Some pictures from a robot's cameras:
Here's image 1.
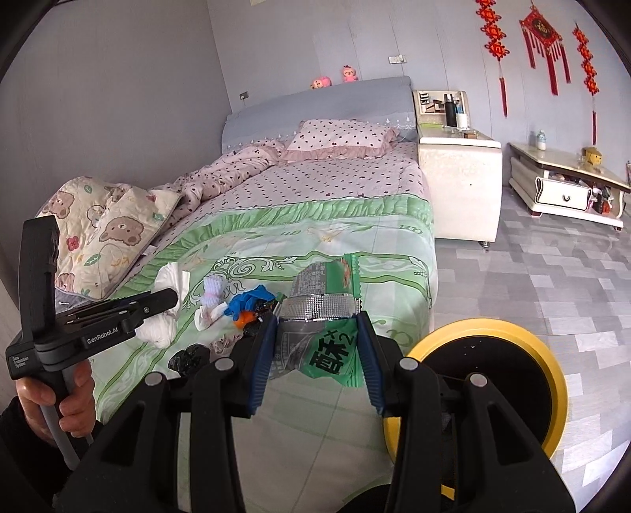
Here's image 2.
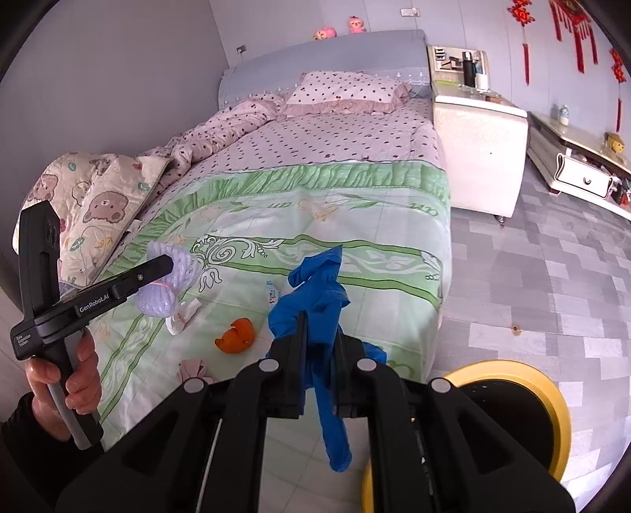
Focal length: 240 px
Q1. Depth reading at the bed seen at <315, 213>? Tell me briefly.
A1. Close to 0.54 metres.

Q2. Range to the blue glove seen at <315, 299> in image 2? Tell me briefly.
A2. Around 0.13 metres.

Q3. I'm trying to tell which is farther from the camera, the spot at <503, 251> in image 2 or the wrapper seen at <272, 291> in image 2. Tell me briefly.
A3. It's the spot at <503, 251> in image 2.

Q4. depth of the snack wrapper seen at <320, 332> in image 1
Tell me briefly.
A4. Looks like 0.11 metres.

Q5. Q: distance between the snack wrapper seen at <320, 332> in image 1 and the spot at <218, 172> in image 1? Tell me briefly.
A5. Best guess: 1.88 metres.

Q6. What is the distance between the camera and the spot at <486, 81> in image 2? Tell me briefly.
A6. 0.87 metres or so.

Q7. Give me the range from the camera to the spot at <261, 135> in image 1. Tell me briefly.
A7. The depth is 2.12 metres.

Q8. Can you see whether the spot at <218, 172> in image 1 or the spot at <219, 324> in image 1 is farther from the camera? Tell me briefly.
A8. The spot at <218, 172> in image 1 is further.

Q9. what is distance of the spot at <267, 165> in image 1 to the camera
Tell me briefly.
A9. Close to 1.80 metres.

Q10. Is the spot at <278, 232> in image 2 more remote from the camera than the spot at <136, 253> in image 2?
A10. No.

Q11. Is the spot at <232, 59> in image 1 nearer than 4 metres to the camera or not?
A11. Yes.

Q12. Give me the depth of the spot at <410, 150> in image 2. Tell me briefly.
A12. Somewhere near 0.71 metres.

